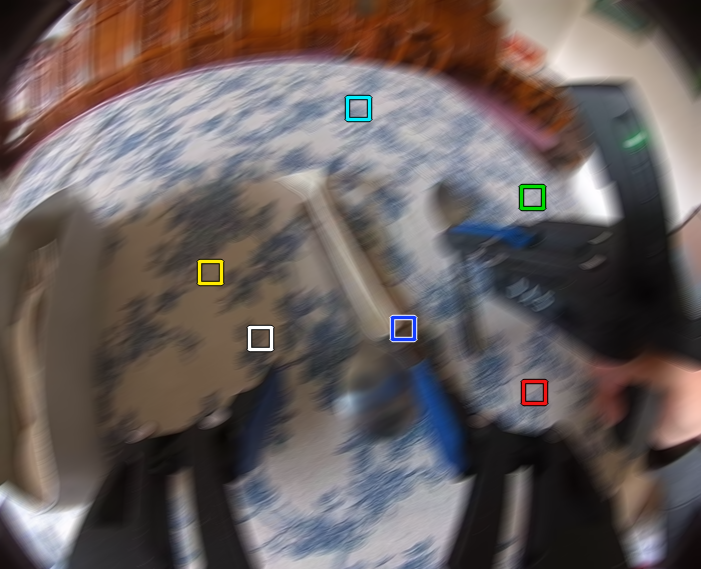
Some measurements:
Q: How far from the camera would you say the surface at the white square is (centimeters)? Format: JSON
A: {"result_cm": 13.7}
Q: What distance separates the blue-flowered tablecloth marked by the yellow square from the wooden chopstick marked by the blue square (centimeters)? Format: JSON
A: {"result_cm": 12.1}
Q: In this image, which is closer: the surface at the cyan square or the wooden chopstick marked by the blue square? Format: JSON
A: {"result": "wooden chopstick marked by the blue square"}
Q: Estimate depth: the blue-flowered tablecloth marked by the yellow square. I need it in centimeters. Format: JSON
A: {"result_cm": 14.9}
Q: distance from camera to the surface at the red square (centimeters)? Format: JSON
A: {"result_cm": 14.6}
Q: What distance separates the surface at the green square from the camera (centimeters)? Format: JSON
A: {"result_cm": 26.1}
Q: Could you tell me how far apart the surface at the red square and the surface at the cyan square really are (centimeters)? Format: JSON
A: {"result_cm": 35.2}
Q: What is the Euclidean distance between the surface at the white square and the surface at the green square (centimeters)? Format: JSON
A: {"result_cm": 33.4}
